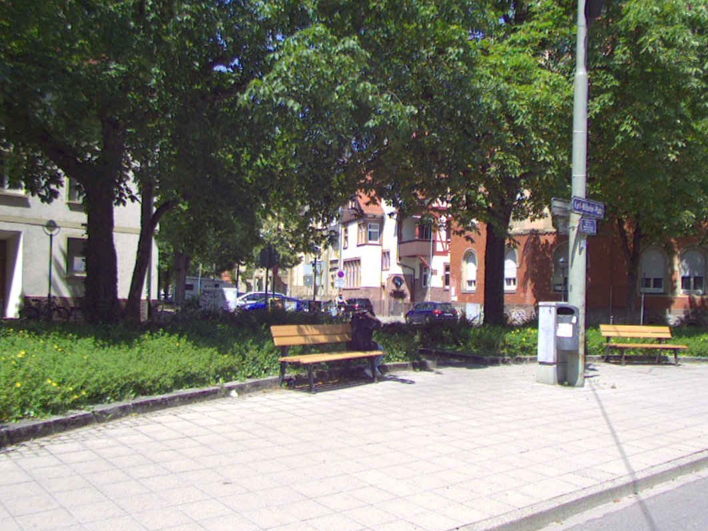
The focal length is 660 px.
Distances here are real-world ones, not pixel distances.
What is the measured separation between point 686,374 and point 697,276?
26.1 meters

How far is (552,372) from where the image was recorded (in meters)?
11.0

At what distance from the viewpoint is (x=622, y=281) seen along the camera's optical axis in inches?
1441

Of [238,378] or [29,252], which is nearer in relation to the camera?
[238,378]

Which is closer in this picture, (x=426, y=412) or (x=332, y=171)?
(x=426, y=412)

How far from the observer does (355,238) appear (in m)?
63.3

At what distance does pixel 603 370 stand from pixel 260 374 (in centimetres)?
748

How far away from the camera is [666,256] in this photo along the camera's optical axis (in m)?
36.7

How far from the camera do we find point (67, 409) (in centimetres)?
602

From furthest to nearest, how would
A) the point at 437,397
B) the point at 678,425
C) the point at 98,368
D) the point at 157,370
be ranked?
the point at 437,397, the point at 678,425, the point at 157,370, the point at 98,368

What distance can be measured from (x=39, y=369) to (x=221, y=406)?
1.92 meters

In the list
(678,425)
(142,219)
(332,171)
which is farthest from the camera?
(142,219)

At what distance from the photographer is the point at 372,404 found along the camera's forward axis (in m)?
7.94

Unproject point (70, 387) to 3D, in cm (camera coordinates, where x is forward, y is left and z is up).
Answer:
(617, 273, -113)

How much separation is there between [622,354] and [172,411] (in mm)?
11864

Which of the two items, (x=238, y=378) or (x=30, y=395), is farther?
(x=238, y=378)

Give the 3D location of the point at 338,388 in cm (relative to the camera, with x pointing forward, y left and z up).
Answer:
(894, 21, -162)

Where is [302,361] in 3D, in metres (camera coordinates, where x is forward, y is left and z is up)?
(8.63, 0.69, -1.22)

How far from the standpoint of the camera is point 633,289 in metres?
33.5

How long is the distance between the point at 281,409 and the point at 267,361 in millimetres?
1926

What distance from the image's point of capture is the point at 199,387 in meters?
7.72

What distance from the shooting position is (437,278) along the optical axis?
55636 mm

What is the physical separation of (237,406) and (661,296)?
34.2 meters
